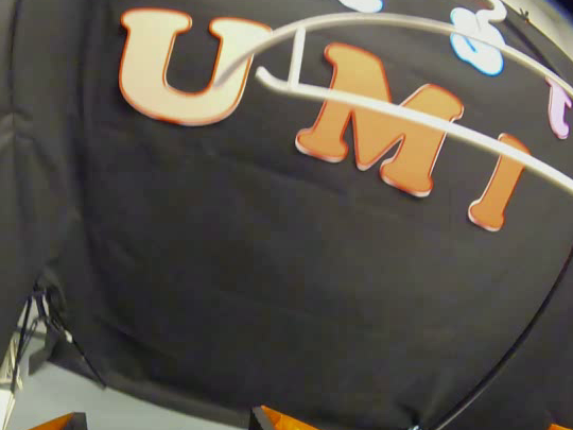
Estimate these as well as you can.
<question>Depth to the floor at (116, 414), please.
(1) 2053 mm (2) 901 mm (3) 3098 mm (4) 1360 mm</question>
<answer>2</answer>
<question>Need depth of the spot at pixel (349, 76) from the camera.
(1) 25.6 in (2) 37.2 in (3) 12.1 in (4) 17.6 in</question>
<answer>1</answer>
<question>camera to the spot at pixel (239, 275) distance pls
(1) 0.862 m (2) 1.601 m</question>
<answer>1</answer>
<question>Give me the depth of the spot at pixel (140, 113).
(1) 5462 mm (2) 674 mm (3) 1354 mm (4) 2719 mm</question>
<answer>2</answer>
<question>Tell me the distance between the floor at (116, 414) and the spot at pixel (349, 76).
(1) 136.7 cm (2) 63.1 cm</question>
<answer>1</answer>
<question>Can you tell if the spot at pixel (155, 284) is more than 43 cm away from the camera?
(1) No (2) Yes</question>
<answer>2</answer>
